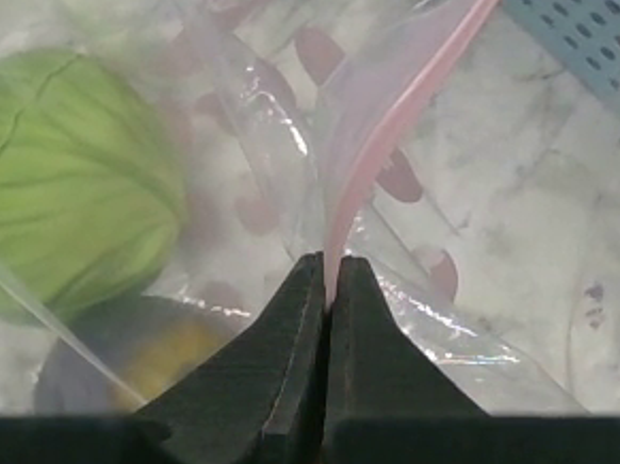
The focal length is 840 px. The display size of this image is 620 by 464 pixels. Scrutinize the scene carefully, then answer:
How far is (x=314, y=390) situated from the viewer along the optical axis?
0.093 metres

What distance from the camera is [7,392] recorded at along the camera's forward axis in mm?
351

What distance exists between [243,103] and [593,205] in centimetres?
17.6

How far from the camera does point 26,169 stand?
0.975ft

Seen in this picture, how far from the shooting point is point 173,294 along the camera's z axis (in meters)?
0.340

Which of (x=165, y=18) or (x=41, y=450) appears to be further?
(x=165, y=18)

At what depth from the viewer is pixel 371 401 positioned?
0.275ft

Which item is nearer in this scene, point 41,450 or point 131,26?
point 41,450

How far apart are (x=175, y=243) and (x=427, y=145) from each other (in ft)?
0.438

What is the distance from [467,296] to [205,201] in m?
0.127

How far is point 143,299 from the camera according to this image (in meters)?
0.332

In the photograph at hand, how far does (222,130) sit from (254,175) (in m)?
0.025

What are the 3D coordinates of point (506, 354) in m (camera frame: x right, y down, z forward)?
(0.091, 0.056, 0.384)

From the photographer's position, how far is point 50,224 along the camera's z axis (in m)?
0.301

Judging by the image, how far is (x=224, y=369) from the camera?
3.73 inches

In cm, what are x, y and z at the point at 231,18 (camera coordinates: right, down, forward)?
(-3.7, -10.2, 39.4)

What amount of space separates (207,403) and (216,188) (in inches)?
11.18

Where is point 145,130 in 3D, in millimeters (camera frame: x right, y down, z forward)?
(-63, -40, 327)

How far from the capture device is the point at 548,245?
1.295 ft

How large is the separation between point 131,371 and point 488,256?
6.67 inches
